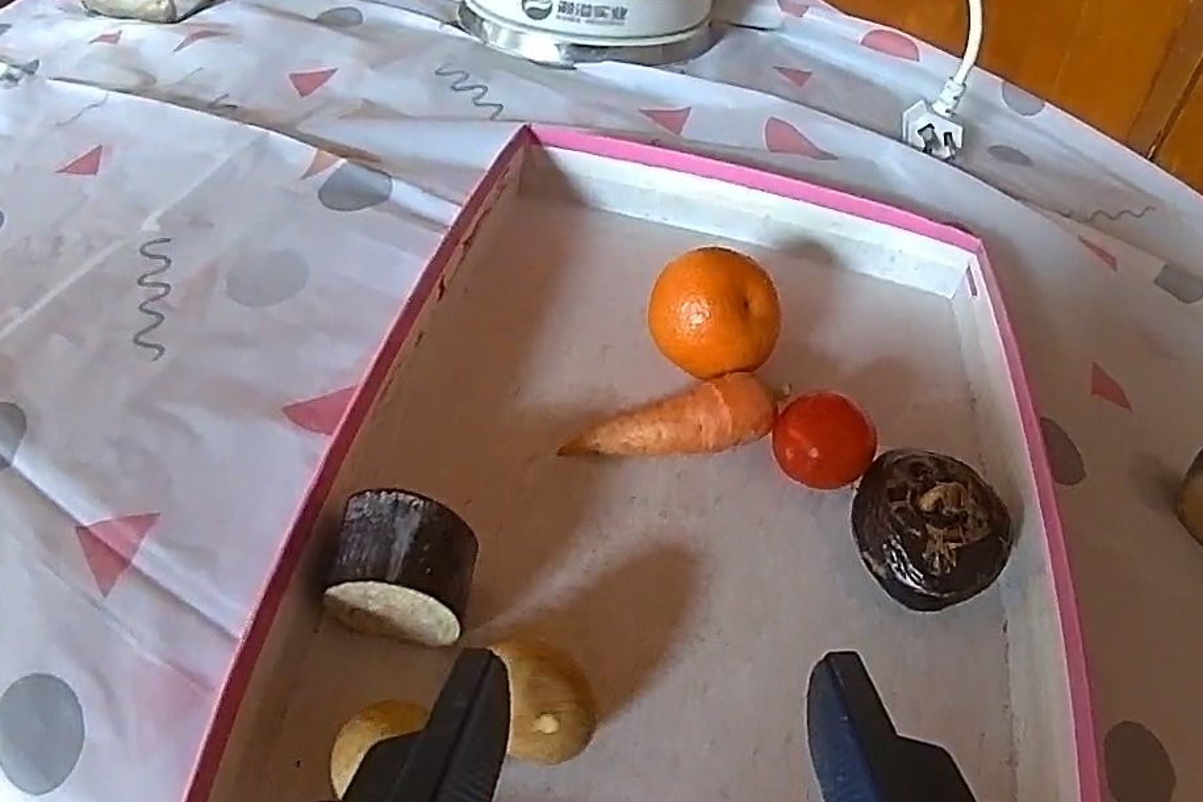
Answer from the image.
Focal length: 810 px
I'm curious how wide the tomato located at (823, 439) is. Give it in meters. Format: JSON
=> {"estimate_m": 0.029}
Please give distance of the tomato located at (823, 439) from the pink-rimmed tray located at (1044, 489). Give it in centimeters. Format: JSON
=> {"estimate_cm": 6.7}
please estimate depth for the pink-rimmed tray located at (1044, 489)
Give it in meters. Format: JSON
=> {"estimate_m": 0.214}
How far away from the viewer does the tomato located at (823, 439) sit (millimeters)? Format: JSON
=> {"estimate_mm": 219}
